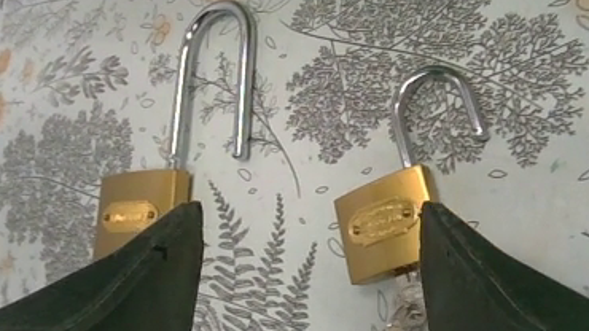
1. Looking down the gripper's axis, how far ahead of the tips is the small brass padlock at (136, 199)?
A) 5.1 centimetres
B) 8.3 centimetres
B
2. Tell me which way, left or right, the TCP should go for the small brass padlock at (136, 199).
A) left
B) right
A
